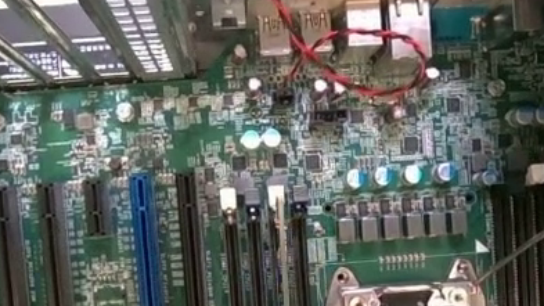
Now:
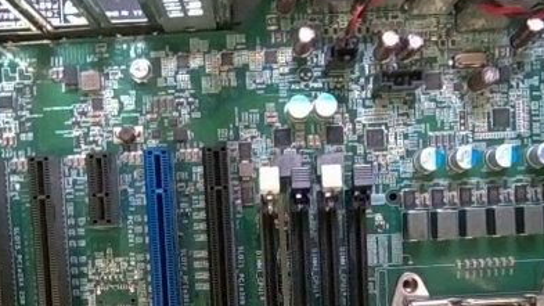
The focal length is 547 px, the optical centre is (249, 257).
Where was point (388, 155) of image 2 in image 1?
[323, 175]
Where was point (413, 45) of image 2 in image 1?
[337, 90]
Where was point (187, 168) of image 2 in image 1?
[164, 189]
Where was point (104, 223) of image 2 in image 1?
[99, 235]
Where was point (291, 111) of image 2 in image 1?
[245, 143]
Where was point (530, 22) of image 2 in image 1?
[428, 71]
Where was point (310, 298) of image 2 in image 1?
[264, 290]
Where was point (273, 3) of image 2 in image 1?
[228, 57]
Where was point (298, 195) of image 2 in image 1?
[252, 209]
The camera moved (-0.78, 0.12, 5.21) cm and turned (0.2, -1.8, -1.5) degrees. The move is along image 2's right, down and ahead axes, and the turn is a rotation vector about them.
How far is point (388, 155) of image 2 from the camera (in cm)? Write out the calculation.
Match in image 1: (323, 175)
Lens distortion: small
Corrected for the turn = (323, 175) rotated by (-0.2, 1.8, 1.5) degrees = (343, 179)
Parallax in x = 343 - 388 = -45 px
Pixels from centre = 343 - 249 = 94 px
Depth = (focal length × move right - pixels from centre × move ahead) / parallax = (547 × (-0.78) - 94 × 5.21) / (-45) = (-426.66 - 489.74) / (-45) = -916.4 / (-45) = 20.4 cm
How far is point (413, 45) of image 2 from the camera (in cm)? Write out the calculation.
Match in image 1: (337, 90)
Lens distortion: small
Corrected for the turn = (337, 90) rotated by (-0.2, 1.8, 1.5) degrees = (359, 94)
Parallax in x = 359 - 413 = -54 px
Pixels from centre = 359 - 249 = 110 px
Depth = (focal length × move right - pixels from centre × move ahead) / parallax = (547 × (-0.78) - 110 × 5.21) / (-54) = (-426.66 - 573.1) / (-54) = -999.76 / (-54) = 18.5 cm
